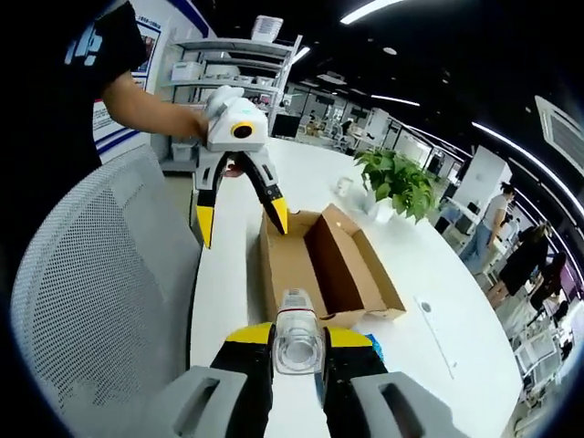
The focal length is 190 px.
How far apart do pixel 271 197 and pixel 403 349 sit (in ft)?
1.404

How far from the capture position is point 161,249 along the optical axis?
0.910ft

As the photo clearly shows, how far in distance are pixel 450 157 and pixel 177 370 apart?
6.970m

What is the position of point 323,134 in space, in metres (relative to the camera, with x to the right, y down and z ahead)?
(0.804, -3.320, 5.699)

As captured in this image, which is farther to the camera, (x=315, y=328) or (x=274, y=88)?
(x=274, y=88)

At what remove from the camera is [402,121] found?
504.0cm

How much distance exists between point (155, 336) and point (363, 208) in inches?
33.79

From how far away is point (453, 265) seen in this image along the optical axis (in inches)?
28.46

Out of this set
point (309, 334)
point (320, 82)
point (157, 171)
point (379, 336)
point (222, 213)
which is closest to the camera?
point (309, 334)

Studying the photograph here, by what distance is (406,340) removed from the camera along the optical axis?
36.1 cm

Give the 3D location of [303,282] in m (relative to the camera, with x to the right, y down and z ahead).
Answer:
(0.010, 0.106, 0.427)

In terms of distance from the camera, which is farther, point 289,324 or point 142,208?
point 142,208

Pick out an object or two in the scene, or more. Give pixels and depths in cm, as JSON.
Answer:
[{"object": "potted plant", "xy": [397, 182], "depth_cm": 64.0}, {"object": "shoe box", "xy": [319, 265], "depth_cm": 46.9}]

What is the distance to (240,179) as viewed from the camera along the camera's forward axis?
0.741 meters

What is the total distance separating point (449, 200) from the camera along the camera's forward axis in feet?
9.968

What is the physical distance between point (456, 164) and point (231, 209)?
652.9 cm

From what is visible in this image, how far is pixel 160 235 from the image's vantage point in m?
0.274

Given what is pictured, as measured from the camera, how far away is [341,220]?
0.548 meters
